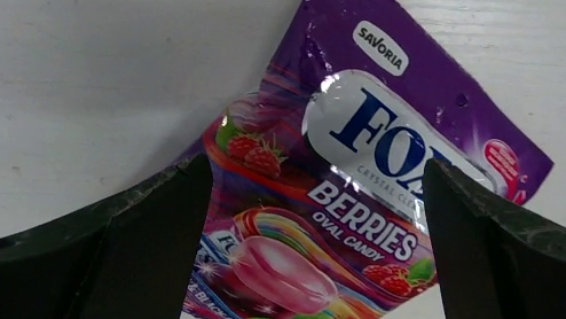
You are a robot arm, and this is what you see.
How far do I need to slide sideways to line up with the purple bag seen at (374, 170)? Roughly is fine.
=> 2 cm right
